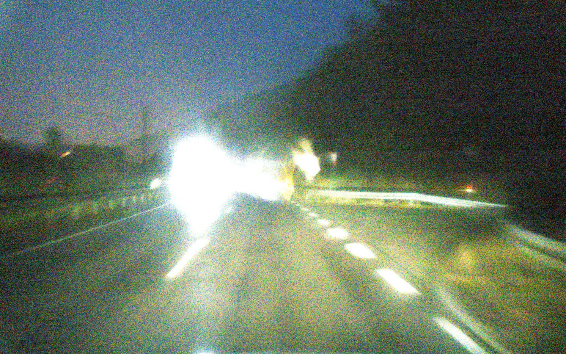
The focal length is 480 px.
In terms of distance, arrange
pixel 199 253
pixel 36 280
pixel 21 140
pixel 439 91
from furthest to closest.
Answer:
pixel 439 91, pixel 21 140, pixel 199 253, pixel 36 280

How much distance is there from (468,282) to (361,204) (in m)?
18.8

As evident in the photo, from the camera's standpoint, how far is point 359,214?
1907cm

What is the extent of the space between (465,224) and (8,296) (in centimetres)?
1278

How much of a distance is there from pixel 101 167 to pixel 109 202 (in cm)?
209

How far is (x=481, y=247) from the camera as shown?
9.35 metres

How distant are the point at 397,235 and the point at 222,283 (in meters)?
6.58

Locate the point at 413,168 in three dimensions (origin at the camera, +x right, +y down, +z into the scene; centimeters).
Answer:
(848, -52, 3096)

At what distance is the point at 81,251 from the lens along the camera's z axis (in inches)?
389

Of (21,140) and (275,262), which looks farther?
(21,140)

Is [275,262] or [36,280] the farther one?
[275,262]

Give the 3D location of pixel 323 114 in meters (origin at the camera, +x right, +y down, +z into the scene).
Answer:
(3.13, -4.50, 36.51)

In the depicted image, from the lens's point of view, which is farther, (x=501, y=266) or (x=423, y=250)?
(x=423, y=250)

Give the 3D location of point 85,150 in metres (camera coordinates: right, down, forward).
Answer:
(-7.84, -1.02, 19.14)

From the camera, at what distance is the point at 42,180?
1519 centimetres

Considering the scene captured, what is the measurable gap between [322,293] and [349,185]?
3138 cm

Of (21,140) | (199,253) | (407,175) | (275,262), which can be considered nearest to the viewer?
(275,262)

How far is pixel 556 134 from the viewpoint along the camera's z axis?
2499 cm

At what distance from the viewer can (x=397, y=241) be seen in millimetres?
11412

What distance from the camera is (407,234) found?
41.4 ft

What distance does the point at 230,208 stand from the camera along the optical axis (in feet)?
72.3

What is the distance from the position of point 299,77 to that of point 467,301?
31628mm

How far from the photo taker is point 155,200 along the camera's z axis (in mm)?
29169
